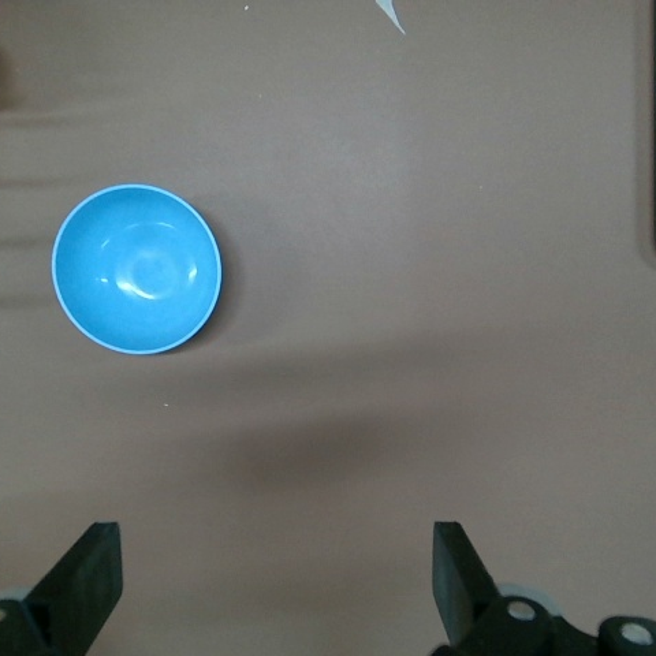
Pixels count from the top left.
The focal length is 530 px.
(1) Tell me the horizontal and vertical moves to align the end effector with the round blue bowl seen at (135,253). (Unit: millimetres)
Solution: 142 to the left, then 106 up
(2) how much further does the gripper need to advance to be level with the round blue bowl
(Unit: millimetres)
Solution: 301
